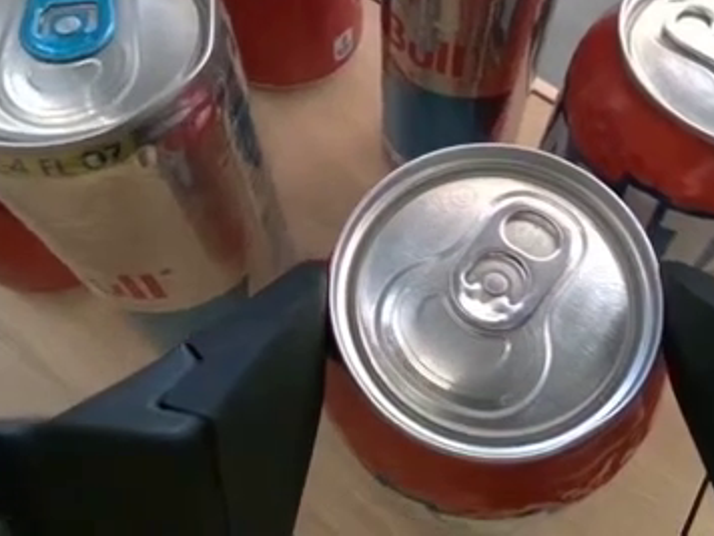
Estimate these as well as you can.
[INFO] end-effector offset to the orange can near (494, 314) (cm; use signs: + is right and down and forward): -0.3, 0.0, -0.8
